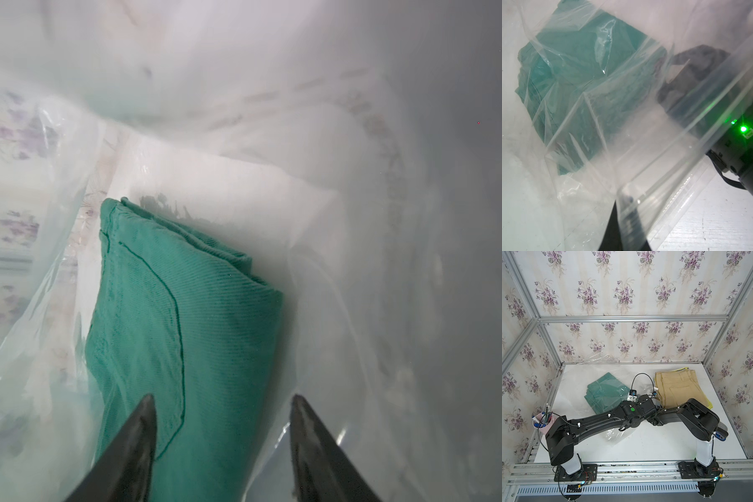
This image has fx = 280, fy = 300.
the vacuum bag near x=377, y=260 L/R of the jaws - right
fingertip advance needed to reach the vacuum bag near x=377, y=260 - 2.7 cm
Up or down in image to aim the jaws at the vacuum bag near x=377, y=260 - up
